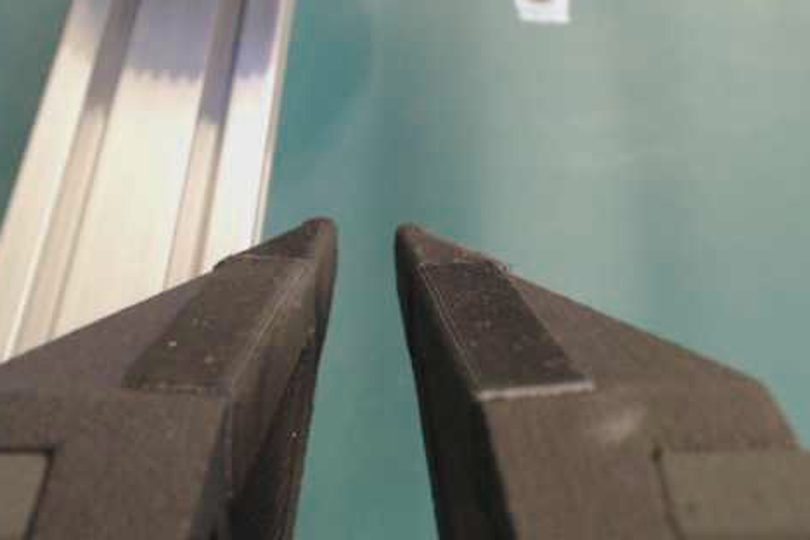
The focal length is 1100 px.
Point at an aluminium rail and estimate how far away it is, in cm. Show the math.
Pixel: (151, 139)
Edges: (30, 141), (266, 215)
Size in the image = sqrt((266 - 30)^2 + (215 - 141)^2) = 247 px
True size: about 6.8 cm
Distance from the camera = focal length * true size / size in the image = 1100 * 6.8 / 247 = 30.3 cm
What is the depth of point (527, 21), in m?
0.380
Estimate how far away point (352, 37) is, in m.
0.366
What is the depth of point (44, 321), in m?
0.269
